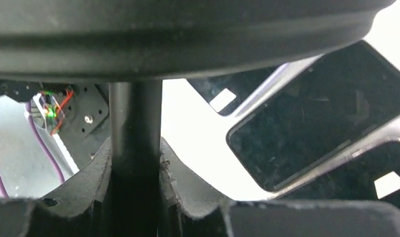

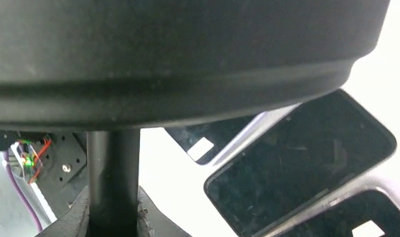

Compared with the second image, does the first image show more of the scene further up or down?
down

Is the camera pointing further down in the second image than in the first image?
no

